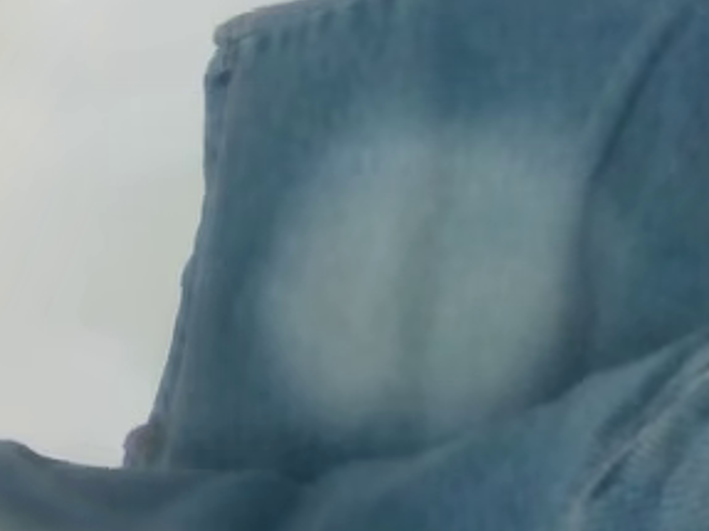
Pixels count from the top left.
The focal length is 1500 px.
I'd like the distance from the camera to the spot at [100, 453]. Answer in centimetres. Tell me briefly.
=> Seen from the camera, the spot at [100, 453] lies at a depth of 61.6 centimeters.
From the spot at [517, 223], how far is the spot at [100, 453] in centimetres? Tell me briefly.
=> Between the spot at [517, 223] and the spot at [100, 453], the distance is 26.0 centimeters.
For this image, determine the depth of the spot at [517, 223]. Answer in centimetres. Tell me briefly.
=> The camera is separated from the spot at [517, 223] by 42.2 centimeters.
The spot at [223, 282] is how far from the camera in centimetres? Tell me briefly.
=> The estimated depth of the spot at [223, 282] from the camera is 52.3 centimeters.
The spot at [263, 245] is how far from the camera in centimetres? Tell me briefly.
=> The depth of the spot at [263, 245] is 51.0 centimeters.
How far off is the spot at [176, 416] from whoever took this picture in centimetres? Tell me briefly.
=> The estimated depth of the spot at [176, 416] from the camera is 52.2 centimeters.
